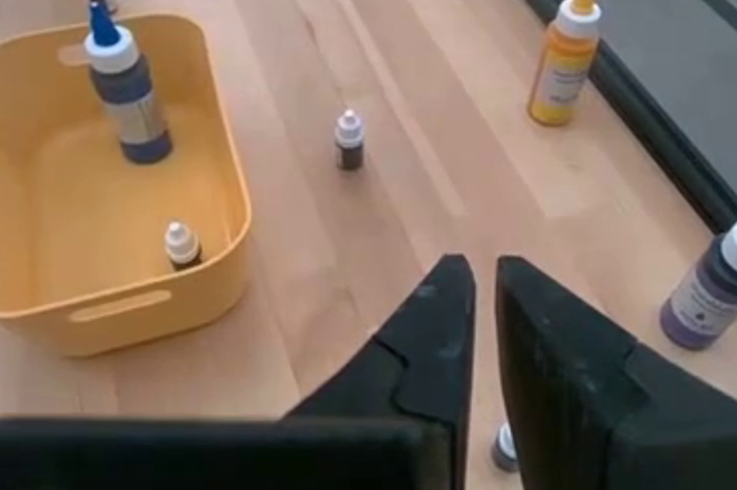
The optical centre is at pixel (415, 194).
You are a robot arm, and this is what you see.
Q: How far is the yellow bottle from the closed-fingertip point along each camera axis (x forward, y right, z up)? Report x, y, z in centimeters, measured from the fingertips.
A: [32.6, 9.7, 12.6]
